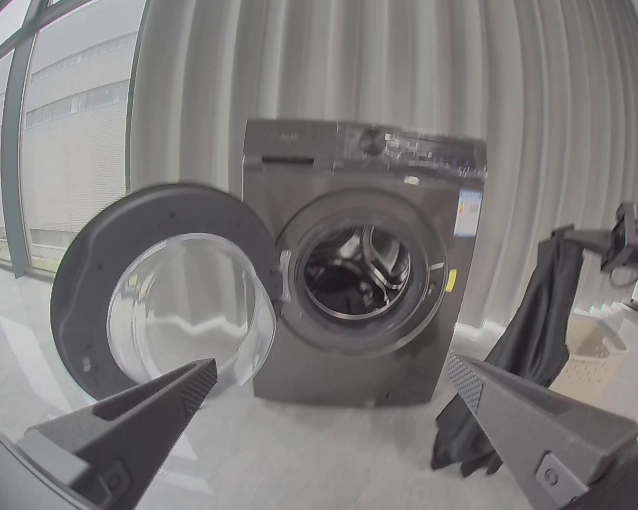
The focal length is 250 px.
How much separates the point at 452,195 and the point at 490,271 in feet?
2.495

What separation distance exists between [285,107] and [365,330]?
83.1cm

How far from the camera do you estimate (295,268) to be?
0.607 m

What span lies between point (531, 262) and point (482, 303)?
33.6cm

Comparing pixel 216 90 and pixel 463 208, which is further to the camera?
pixel 216 90

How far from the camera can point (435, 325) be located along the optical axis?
63.5 cm

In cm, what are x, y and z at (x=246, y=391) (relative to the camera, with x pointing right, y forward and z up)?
(-25.2, 78.5, -47.4)

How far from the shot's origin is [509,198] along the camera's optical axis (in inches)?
36.29

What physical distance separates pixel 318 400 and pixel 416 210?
645 millimetres

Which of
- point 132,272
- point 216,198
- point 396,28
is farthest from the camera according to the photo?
point 396,28

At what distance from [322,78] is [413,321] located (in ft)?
3.024

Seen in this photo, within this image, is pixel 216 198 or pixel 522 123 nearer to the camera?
pixel 216 198

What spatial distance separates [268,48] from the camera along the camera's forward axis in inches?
29.77

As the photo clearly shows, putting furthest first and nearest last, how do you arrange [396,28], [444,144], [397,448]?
[396,28] > [397,448] > [444,144]

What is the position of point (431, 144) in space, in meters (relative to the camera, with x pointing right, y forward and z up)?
(0.254, 0.494, 0.248)

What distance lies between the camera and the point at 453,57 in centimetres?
78.5

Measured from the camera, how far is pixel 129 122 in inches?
33.64

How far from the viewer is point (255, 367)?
45.3 centimetres

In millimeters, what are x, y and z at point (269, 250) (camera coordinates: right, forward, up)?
(-106, 525, 9)

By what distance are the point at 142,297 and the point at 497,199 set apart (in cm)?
128.7

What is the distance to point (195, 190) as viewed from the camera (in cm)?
36.7

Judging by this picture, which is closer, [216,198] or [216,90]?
[216,198]

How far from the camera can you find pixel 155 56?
2.357 ft
